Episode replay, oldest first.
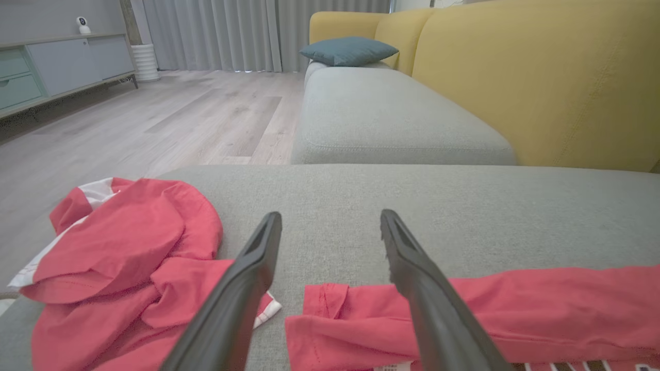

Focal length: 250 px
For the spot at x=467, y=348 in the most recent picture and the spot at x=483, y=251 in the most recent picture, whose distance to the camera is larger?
The spot at x=483, y=251 in the most recent picture.

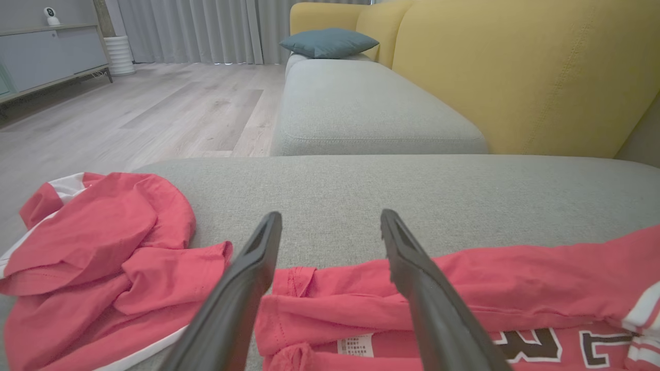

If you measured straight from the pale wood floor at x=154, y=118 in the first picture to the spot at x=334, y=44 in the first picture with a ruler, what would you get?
1.32 m.

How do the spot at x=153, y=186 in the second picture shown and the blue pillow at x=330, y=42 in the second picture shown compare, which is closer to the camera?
The spot at x=153, y=186 in the second picture shown.

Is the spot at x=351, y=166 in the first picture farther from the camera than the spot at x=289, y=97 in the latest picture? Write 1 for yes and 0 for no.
0

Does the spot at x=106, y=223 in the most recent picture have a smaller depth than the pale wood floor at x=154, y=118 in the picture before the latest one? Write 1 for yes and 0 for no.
1

